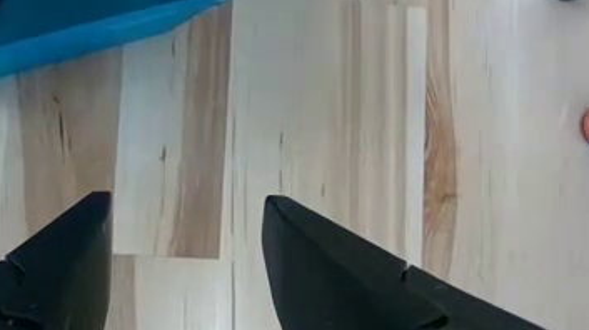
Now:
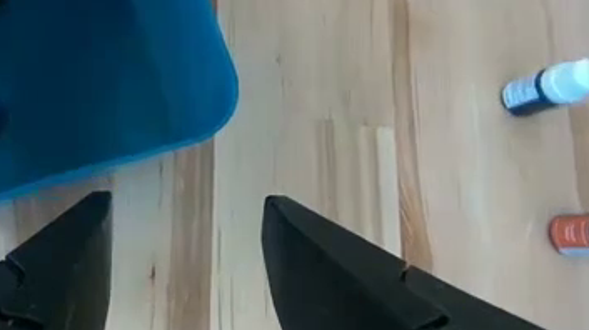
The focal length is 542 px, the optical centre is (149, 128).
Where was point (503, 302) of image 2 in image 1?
[526, 193]
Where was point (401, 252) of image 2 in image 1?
[424, 140]
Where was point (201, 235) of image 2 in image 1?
[215, 117]
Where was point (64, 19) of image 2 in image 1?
out of view
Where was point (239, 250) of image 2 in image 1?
[254, 134]
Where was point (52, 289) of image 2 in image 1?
on the gripper
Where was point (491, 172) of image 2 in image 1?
[527, 59]
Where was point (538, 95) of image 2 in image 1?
out of view
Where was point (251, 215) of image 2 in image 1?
[268, 98]
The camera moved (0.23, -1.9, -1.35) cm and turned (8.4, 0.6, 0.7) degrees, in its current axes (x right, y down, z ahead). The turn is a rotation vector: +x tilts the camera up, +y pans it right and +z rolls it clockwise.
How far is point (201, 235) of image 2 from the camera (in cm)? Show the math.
In image 1: (215, 117)
Lens distortion: small
Without the rotation = (215, 117) rotated by (-8.4, -0.6, -0.7) degrees = (210, 196)
Disparity in y = 196 - 235 = -39 px
Pixels from centre = 196 - 128 = 68 px
Depth = (focal length * move down - pixels from centre * move ahead) / disparity = (542 * (-1.9) - 68 * (-1.35)) / (-39) = (-1029.8 - (-91.8)) / (-39) = -938 / (-39) = 24.1 cm
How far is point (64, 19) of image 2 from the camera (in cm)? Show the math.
In image 1: out of view, so can't triangulate
Depth by eye ≈ 25.1 cm
